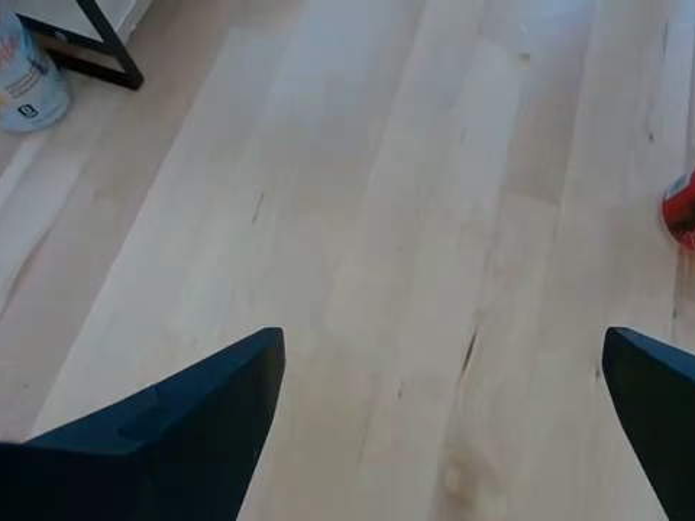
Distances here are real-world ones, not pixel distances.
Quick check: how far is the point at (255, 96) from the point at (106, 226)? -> roughly 13.9 cm
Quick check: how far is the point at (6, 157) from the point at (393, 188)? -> roughly 26.4 cm
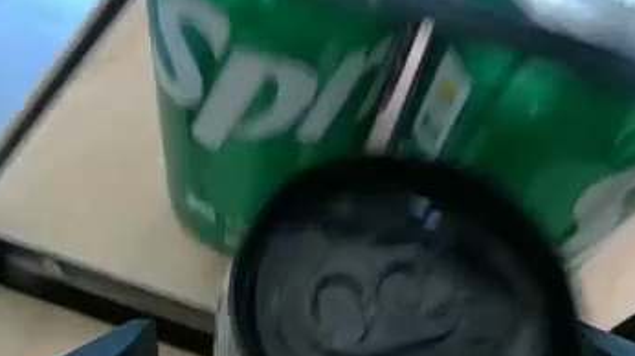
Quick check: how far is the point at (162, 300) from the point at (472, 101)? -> roughly 12.6 cm
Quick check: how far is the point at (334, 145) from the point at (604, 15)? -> roughly 6.8 cm
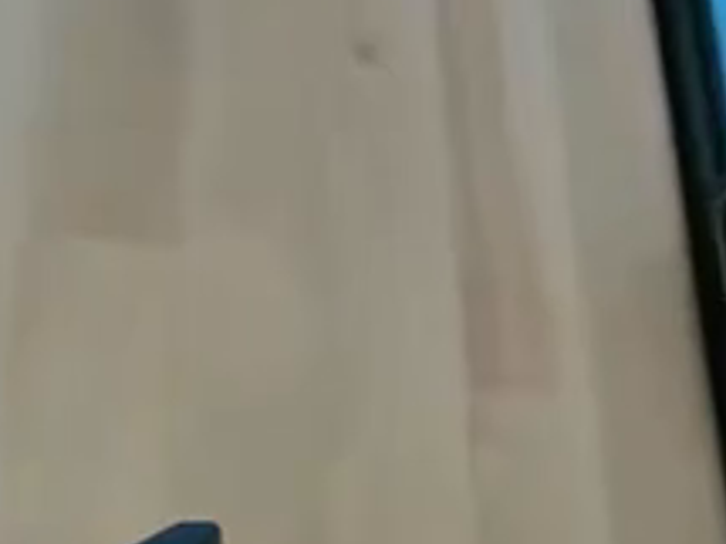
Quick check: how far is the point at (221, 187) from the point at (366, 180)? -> roughly 5.0 cm
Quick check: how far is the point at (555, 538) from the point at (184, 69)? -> roughly 20.1 cm
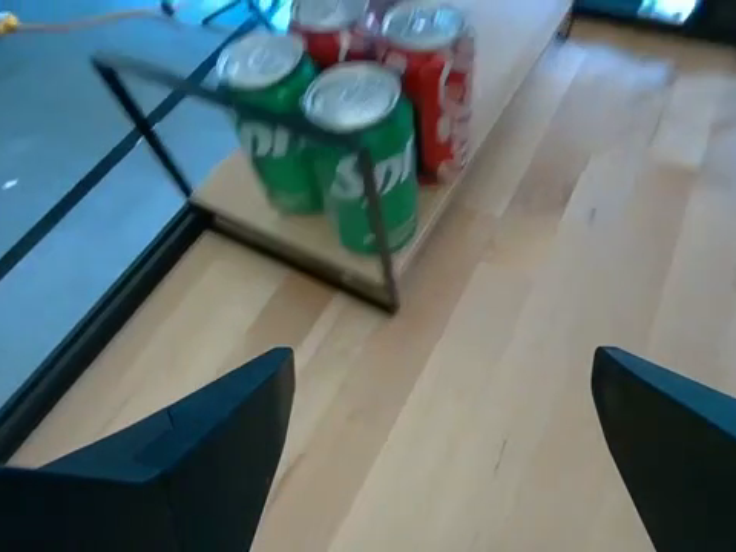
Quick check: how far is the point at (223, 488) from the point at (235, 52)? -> roughly 30.5 cm
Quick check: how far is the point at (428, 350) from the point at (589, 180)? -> roughly 22.1 cm
